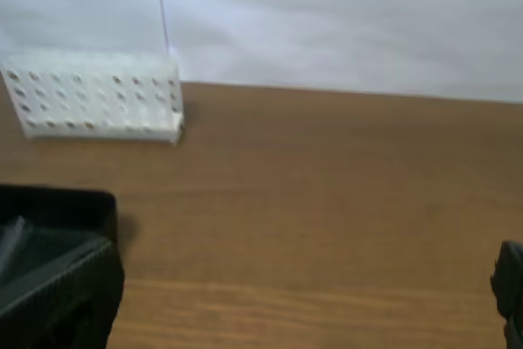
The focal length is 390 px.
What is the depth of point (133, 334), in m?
0.262
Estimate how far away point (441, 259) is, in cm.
34.2
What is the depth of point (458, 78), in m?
0.627
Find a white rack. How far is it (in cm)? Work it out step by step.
Position in the image: (85, 93)
Edges: (10, 92), (182, 99)
Apparent size = sqrt((182 - 10)^2 + (99 - 92)^2) = 172 px
Real size: about 18.9 cm
Distance from the camera = focal length * real size / apparent size = 390 * 18.9 / 172 = 42.9 cm
